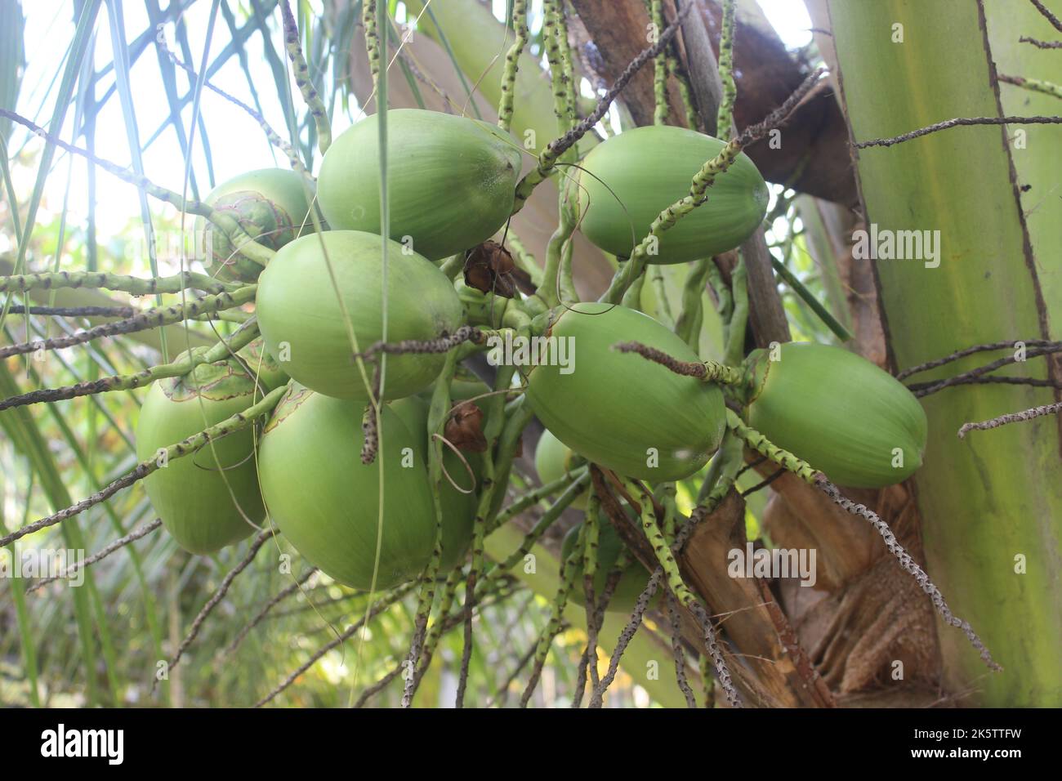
The range from the camera to the young coconut near [359, 286] is 1.3 m.
The straight-line distance between the green coconut near [421, 180] and the young coconut near [359, 286] is 0.2 m.
